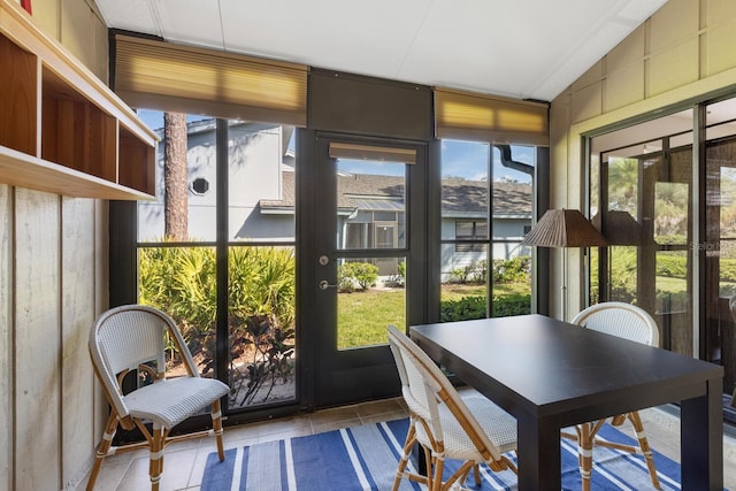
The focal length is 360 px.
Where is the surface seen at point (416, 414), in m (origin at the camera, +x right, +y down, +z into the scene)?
(0.19, 0.67, 1.40)

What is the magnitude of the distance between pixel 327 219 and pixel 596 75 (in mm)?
2349

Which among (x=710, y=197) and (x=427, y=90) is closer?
(x=710, y=197)

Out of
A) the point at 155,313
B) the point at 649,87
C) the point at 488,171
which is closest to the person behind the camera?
the point at 155,313

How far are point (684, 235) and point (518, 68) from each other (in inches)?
63.4

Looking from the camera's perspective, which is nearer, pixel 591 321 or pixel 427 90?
pixel 591 321

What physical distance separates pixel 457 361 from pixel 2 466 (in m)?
1.69

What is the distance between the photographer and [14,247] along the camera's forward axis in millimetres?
1336

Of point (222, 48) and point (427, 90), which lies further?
point (427, 90)

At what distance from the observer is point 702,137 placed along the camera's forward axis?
84.7 inches

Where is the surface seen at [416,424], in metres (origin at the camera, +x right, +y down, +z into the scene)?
(0.20, 0.74, 1.47)

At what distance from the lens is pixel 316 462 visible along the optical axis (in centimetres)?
198

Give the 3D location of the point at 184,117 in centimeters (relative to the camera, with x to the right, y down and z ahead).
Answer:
(-119, -83, 232)

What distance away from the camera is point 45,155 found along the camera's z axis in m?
1.30

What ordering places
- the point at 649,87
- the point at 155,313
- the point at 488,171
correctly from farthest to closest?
the point at 488,171 > the point at 649,87 > the point at 155,313

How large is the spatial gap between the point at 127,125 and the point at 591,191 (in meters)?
3.14

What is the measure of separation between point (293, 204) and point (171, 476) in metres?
1.72

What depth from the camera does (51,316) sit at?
1568mm

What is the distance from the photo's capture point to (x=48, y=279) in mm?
1551

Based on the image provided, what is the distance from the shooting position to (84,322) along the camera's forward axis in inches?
73.1

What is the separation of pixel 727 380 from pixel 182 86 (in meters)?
3.73

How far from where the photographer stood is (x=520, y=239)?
3.14 meters

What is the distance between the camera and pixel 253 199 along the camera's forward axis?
246 centimetres
